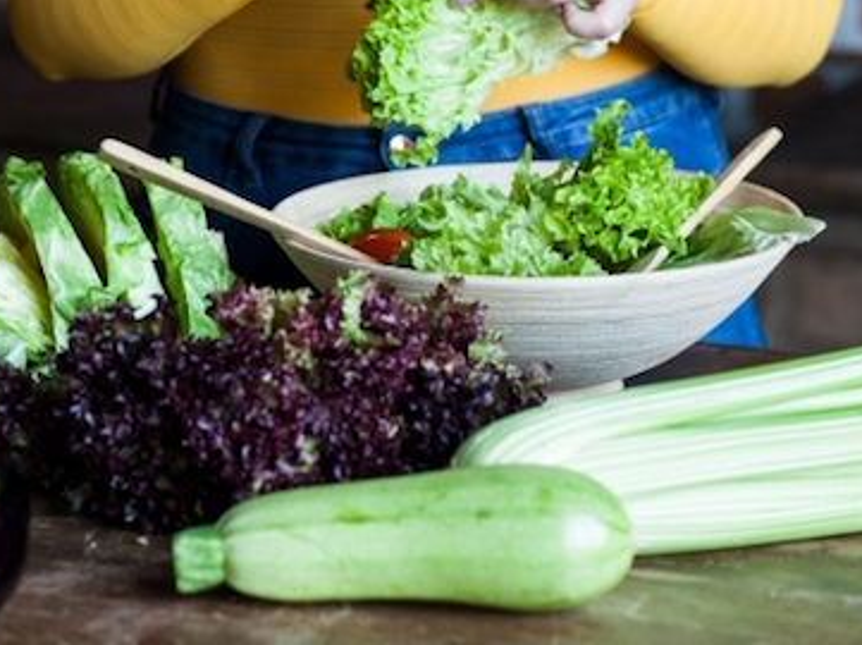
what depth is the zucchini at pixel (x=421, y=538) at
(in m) The distance between the lens and the zucchini at pixel (x=421, y=538) is 1.25 m.
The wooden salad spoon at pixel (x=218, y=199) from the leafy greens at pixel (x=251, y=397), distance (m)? As the crow flies, the wooden salad spoon at pixel (x=218, y=199) to the leafy greens at pixel (x=251, y=397) is 0.17 m.
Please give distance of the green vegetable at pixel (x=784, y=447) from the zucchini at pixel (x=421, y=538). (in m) Taking depth into account, the green vegetable at pixel (x=784, y=447) and the zucchini at pixel (x=421, y=538) are 0.18 m apart.
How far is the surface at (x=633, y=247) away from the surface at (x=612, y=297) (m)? Between the surface at (x=633, y=247) and the surface at (x=612, y=297), the distance is 0.07 m.
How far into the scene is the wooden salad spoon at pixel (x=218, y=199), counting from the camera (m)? Looking through the camera, the wooden salad spoon at pixel (x=218, y=199) is about 1.44 m away.
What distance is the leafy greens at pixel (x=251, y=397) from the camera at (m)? The leafy greens at pixel (x=251, y=397) has a depth from the camera of 1.30 m.
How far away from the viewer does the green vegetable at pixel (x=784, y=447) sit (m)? In this image, the depth of the green vegetable at pixel (x=784, y=447) is roughly 1.33 m.
